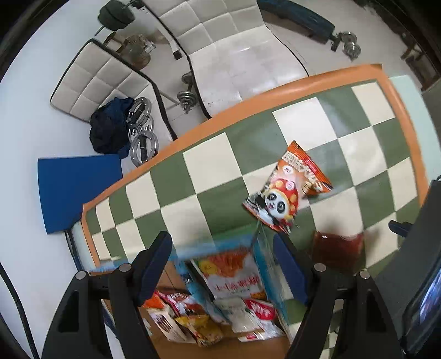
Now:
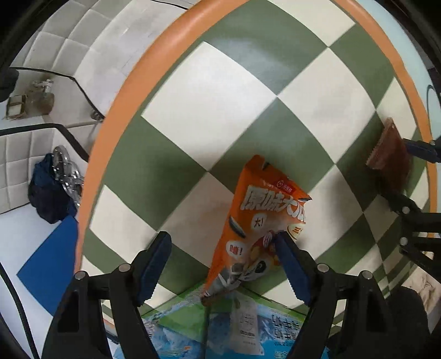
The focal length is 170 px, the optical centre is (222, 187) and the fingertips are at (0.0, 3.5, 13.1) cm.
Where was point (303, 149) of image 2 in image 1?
[339, 169]
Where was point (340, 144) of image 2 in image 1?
[359, 177]
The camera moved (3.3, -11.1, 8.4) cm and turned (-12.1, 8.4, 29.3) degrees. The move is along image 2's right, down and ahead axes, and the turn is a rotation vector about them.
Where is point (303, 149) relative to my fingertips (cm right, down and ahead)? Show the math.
Same point in image 1: (339, 169)
Lens distortion: too large to triangulate
Depth by eye ≈ 11.9 cm
Right of the camera ≈ 6.4 cm
Down from the camera ≈ -2.9 cm
Offset = (right, down, depth) - fingertips = (6.4, -2.9, 11.9) - (0.0, 3.5, 13.1) = (6.4, -6.4, -1.2) cm
Would the fingertips close on that exact spot? no
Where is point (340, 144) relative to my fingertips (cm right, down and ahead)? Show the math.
Same point in image 1: (359, 177)
Lens distortion: too large to triangulate
Depth by eye ≈ 11.5 cm
Right of the camera ≈ 10.1 cm
Down from the camera ≈ -3.6 cm
Offset = (right, down, depth) - fingertips = (10.1, -3.6, 11.5) - (0.0, 3.5, 13.1) = (10.1, -7.1, -1.6) cm
Would the fingertips close on that exact spot? no
